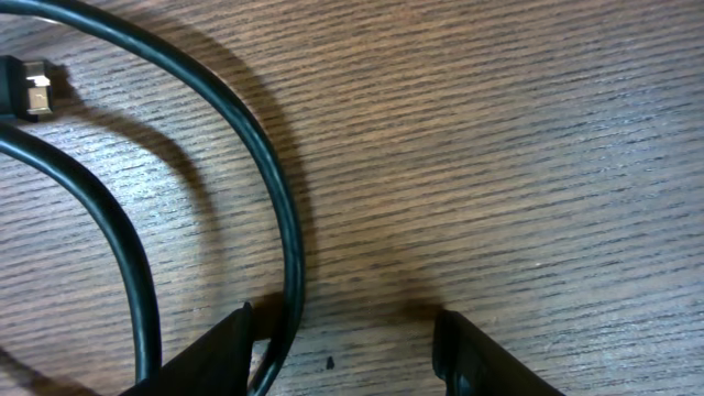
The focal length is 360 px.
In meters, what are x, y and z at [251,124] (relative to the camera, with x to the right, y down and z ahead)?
(-0.023, -0.017, 0.085)

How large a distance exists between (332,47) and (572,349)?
0.10 meters

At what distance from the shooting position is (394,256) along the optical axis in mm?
96

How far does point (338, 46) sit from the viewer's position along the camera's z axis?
0.288ft

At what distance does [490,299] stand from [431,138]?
0.05m

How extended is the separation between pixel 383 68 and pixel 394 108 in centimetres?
1.0

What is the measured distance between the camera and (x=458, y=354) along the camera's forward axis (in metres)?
0.08

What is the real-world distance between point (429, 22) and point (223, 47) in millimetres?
51

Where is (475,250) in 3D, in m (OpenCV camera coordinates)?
(0.034, 0.014, 0.095)

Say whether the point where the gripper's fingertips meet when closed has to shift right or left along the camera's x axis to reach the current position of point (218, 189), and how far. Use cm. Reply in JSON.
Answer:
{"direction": "left", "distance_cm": 3.4}

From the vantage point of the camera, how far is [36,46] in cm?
9.0

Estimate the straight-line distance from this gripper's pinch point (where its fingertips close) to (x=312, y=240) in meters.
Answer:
0.03

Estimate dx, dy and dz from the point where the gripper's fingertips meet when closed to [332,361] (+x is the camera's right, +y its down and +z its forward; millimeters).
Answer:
(-4, 12, 6)

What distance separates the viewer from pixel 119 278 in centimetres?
9.9

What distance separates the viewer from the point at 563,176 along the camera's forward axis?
0.300 feet

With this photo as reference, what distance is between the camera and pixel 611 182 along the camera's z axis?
91 millimetres

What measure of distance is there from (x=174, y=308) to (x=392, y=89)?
8.4 centimetres

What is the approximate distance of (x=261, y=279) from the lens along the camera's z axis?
98 millimetres

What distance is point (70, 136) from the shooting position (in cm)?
9.3

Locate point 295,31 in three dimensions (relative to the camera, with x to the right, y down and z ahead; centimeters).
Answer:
(-1.3, -4.1, 8.8)

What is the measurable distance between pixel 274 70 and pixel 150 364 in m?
0.08
